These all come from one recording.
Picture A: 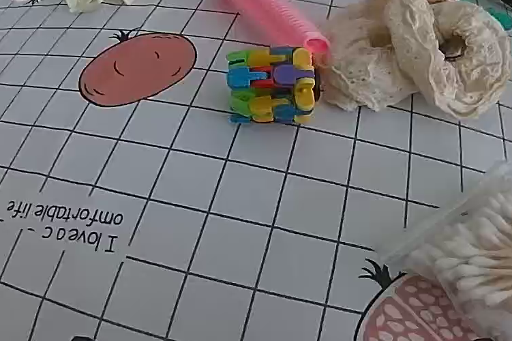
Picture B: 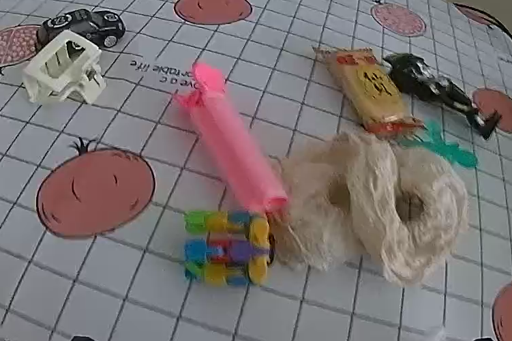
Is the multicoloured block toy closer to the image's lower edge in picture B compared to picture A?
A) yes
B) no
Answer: A) yes
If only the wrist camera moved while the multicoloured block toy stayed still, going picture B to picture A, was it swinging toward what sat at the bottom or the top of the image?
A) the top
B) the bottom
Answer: B) the bottom
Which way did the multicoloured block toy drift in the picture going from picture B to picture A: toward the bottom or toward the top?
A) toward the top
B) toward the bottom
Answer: A) toward the top
